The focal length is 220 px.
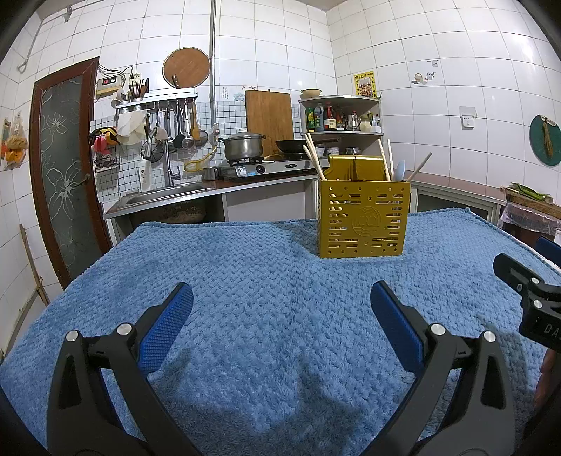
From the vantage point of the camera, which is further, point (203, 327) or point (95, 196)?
point (95, 196)

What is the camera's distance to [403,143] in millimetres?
1544

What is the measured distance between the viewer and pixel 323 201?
1.062 feet

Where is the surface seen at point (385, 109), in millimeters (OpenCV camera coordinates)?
(939, -1021, 1574)

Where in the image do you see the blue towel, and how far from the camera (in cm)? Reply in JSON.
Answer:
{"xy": [245, 281], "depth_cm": 30.0}

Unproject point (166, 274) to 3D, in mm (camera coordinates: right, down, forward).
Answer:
(-188, 83, 317)

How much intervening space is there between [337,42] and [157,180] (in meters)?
2.265

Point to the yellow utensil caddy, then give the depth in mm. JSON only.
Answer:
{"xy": [364, 219], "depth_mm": 326}

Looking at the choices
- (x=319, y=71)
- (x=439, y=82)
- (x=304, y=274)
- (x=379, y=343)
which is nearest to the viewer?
(x=379, y=343)

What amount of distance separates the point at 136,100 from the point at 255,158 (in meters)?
0.930

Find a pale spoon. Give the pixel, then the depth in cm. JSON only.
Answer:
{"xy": [400, 170], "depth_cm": 33.3}

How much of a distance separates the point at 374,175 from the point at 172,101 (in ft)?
4.644

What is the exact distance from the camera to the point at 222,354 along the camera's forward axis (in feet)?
0.586

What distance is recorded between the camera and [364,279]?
0.937 ft

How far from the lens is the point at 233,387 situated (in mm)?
143

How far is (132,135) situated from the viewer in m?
1.042

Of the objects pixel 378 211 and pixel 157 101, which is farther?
pixel 157 101

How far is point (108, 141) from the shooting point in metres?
0.999

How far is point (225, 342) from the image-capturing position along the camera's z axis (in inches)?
7.64

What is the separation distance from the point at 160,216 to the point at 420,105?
1.984 meters
